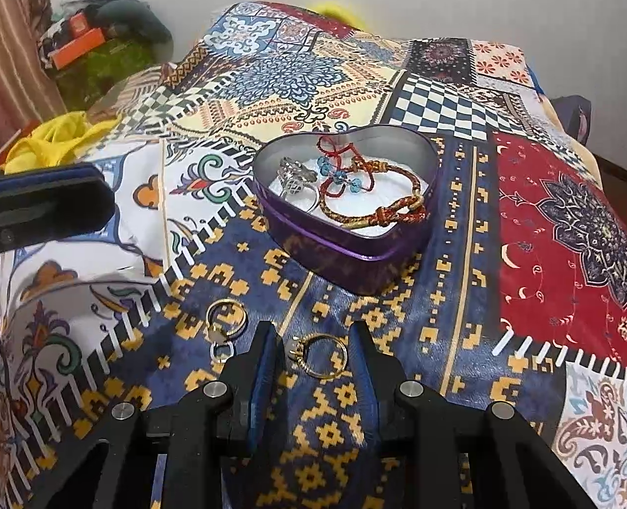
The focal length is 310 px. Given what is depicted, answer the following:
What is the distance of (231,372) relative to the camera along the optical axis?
0.276 feet

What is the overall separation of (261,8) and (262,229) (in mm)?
600

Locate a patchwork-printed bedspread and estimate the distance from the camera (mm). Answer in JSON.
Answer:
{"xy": [555, 246], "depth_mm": 133}

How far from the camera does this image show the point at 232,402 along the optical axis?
0.071 metres

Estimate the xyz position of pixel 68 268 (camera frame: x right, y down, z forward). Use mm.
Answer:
(-123, 7, 118)

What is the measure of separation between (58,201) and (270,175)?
10.5 centimetres

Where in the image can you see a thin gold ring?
(320, 355)

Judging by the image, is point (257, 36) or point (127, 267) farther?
point (257, 36)

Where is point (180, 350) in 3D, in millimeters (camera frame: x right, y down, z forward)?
(-57, 41, 119)

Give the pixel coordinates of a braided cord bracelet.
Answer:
[380, 212]

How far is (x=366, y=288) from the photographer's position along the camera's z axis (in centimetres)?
13.0

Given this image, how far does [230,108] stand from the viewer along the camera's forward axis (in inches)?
9.70

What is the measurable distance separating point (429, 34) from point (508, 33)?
36.4cm

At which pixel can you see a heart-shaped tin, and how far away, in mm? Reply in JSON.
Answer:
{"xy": [357, 246], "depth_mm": 117}

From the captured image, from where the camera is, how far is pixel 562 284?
11.8cm

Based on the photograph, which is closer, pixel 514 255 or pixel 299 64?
pixel 514 255

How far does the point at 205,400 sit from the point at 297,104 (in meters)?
0.238

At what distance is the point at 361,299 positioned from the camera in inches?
5.18

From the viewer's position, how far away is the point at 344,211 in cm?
13.2

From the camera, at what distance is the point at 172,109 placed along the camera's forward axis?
24.8 centimetres

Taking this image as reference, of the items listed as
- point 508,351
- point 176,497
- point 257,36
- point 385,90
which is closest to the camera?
point 176,497
